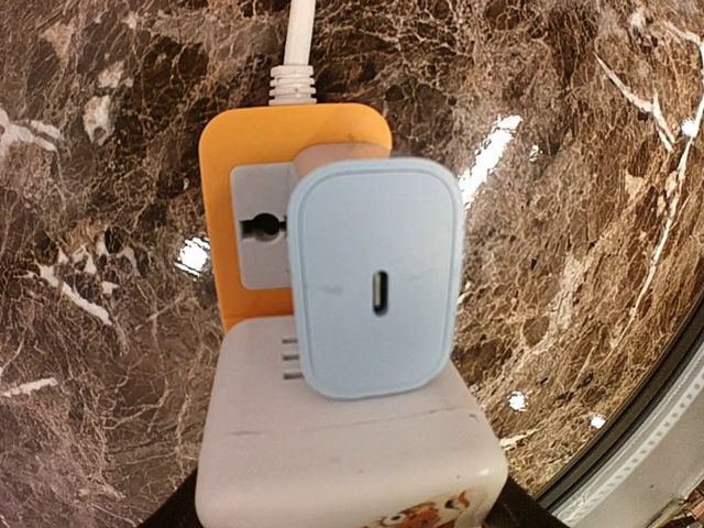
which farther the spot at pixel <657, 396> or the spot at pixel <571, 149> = The spot at pixel <657, 396>
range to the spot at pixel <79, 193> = 11.2 centimeters
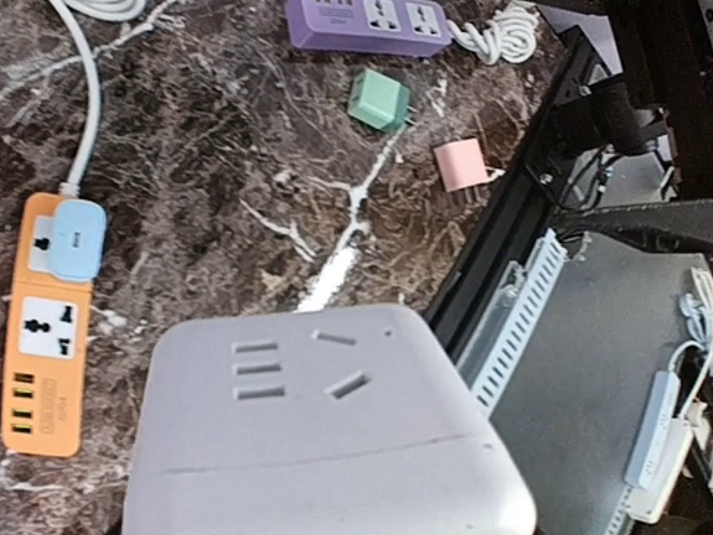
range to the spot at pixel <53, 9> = 28.9 centimeters
